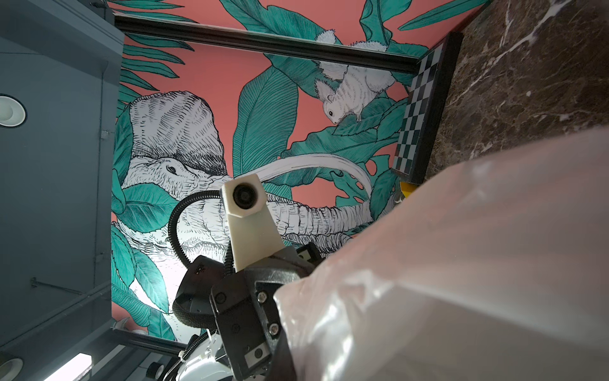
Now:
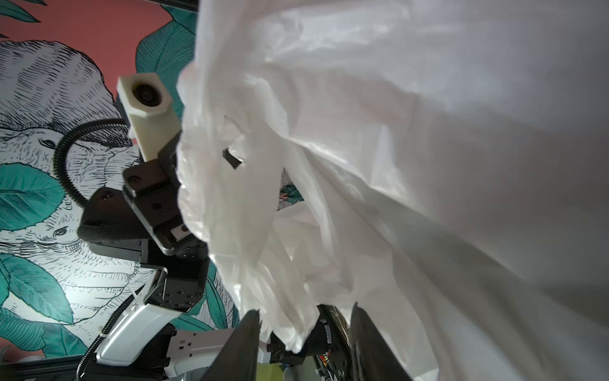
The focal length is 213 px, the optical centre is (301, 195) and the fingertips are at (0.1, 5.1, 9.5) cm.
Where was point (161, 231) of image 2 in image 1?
[236, 359]
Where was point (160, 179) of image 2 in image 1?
[243, 297]
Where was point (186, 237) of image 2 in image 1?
[258, 364]
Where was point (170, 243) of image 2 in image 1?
[241, 371]
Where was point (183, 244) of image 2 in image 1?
[254, 372]
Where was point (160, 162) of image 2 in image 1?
[245, 278]
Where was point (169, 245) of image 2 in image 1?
[240, 373]
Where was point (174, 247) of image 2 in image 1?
[244, 376]
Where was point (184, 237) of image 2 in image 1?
[256, 364]
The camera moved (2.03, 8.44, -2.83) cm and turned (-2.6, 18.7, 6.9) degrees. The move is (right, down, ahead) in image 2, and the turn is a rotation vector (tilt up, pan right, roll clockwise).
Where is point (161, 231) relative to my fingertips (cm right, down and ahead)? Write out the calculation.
Same point in image 1: (236, 359)
Lens distortion: small
Without the rotation = (236, 359) rotated by (2.6, -18.7, -6.9) degrees = (177, 379)
Shift in y = 379 − 231 = 148 px
Pixels from centre = 379 − 195 = 184 px
Depth = (focal length × move down − pixels from centre × move ahead) / shift = (213 × 8.44 − 184 × (-2.83)) / 148 = (1797.72 − (-520.72)) / 148 = 2318.44 / 148 = 15.7 cm
Right of the camera ≈ -10.3 cm
Down from the camera ≈ 2.5 cm
Offset = (right, down, depth) − fingertips = (-10.3, 2.5, 15.7) − (0.1, 5.1, 9.5) = (-10.4, -2.6, 6.2) cm
Between the fingers? no
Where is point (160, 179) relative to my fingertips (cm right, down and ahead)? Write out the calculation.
Same point in image 1: (243, 297)
Lens distortion: small
Without the rotation = (243, 297) rotated by (2.6, -18.7, -6.9) degrees = (175, 311)
Shift in y = 311 − 179 = 132 px
Pixels from centre = 311 − 195 = 116 px
Depth = (focal length × move down − pixels from centre × move ahead) / shift = (213 × 8.44 − 116 × (-2.83)) / 132 = (1797.72 − (-328.28)) / 132 = 2126 / 132 = 16.1 cm
Right of the camera = (x − centre x) × depth / focal length = (160 − 301) × 16.1 / 213 = -10.7 cm
Down from the camera = (y − centre y) × depth / focal length = (179 − 195) × 16.1 / 213 = -1.2 cm
Offset = (right, down, depth) − fingertips = (-10.7, -1.2, 16.1) − (0.1, 5.1, 9.5) = (-10.8, -6.3, 6.6) cm
Between the fingers? no
